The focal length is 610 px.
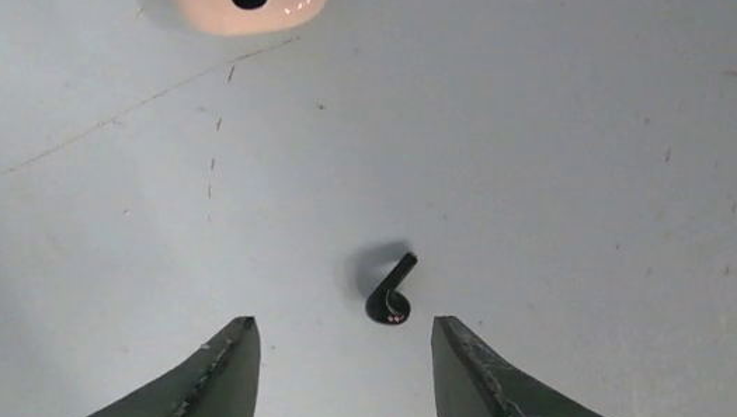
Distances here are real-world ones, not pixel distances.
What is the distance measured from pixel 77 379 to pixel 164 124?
119 mm

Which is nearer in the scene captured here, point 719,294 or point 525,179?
point 525,179

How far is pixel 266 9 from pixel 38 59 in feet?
0.289

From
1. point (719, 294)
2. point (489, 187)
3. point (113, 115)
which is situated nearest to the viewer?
point (113, 115)

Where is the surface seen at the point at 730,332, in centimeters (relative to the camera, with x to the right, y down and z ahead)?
(16.5, 5.7, 27.5)

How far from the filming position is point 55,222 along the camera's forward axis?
0.768 feet

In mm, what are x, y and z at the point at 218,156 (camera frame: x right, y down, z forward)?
(-58, -20, 233)

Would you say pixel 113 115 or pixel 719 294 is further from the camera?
pixel 719 294

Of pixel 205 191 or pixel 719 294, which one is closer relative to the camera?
pixel 205 191

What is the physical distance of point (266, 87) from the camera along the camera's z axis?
228 mm

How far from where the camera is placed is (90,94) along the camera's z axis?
0.223 m

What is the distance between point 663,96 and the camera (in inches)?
9.58

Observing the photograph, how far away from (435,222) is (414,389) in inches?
3.10

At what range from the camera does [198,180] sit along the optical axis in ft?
0.771

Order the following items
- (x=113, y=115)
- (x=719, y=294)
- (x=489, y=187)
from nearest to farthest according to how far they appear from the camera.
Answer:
(x=113, y=115)
(x=489, y=187)
(x=719, y=294)

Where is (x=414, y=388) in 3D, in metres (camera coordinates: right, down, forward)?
(0.021, 0.081, 0.268)

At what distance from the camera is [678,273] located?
10.42 inches

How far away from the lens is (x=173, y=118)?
228 millimetres

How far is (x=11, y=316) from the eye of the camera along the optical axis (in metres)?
0.242

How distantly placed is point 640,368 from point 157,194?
22.6cm

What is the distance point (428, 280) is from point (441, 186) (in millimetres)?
41

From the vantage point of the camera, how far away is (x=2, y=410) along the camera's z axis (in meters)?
0.253

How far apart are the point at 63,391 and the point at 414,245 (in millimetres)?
165
